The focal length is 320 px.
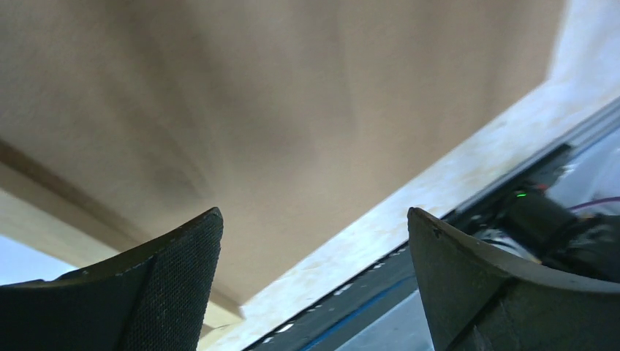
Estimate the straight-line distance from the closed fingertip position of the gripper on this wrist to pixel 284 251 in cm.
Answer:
8.1

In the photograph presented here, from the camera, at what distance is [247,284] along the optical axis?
0.720 feet

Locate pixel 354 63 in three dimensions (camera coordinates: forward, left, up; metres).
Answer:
(0.157, -0.020, 0.056)

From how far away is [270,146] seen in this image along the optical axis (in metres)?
0.161

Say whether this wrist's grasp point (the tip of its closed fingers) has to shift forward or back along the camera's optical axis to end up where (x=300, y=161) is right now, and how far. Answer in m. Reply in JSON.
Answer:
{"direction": "forward", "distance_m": 0.028}

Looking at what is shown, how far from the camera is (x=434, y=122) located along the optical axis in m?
0.219

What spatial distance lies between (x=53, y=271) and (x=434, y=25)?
0.222 m

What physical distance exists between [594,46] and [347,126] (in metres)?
0.257

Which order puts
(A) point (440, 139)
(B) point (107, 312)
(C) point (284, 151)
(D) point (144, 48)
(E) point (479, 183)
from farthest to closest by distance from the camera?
1. (E) point (479, 183)
2. (A) point (440, 139)
3. (C) point (284, 151)
4. (D) point (144, 48)
5. (B) point (107, 312)

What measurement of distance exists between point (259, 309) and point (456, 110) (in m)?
0.212

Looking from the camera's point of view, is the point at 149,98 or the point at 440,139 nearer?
the point at 149,98

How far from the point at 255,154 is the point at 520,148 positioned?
290 millimetres

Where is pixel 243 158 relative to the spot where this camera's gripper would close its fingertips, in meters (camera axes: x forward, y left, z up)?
(0.007, 0.035, 0.028)

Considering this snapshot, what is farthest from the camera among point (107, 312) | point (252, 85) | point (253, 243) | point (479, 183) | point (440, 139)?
point (479, 183)

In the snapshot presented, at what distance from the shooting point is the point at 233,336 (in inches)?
9.95

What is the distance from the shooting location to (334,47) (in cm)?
14.6

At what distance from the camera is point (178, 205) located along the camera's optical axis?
0.153 m

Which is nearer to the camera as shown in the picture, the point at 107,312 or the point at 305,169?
the point at 107,312

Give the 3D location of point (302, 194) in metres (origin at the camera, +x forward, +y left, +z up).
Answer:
(0.194, 0.008, -0.011)

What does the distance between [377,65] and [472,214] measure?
0.244 meters

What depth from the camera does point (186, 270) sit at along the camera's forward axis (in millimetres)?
105

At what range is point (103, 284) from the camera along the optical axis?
65 millimetres

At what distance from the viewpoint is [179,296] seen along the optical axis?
100 millimetres

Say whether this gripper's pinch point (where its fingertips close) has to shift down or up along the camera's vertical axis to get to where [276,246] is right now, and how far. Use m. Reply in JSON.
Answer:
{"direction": "down", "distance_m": 0.028}

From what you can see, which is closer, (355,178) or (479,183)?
(355,178)

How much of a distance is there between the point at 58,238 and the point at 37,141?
0.151 feet

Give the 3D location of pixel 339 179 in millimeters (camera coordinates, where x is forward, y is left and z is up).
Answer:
(203, -16, -3)
